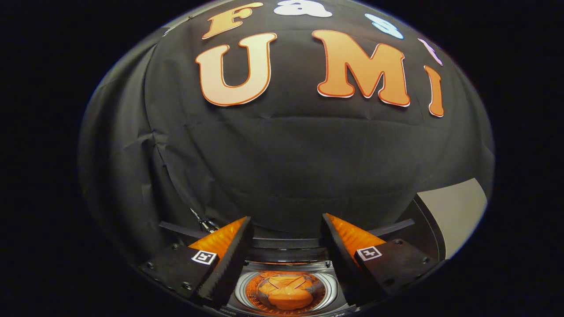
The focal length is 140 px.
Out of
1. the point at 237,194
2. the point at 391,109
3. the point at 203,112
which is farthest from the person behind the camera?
the point at 237,194

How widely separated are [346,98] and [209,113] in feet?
1.602

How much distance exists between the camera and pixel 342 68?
314 millimetres

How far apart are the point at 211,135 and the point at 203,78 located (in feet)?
0.892

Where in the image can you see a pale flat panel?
(454, 215)

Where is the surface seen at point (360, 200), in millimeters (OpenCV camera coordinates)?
(343, 208, 570)

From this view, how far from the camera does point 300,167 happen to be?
1.703ft

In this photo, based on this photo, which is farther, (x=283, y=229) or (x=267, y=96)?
(x=283, y=229)

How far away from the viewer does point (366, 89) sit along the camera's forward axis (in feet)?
1.117

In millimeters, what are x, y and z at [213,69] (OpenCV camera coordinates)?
(-260, -375, 346)

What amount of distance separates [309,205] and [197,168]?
0.566m

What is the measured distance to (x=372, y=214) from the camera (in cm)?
61.4

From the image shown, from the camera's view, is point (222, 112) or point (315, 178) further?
point (315, 178)

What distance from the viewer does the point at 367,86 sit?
33.4 centimetres

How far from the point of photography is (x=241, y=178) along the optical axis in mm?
584

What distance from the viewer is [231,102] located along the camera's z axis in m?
0.417

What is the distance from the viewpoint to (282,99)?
0.399m

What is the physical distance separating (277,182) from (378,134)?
445 mm

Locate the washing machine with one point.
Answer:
(286,264)
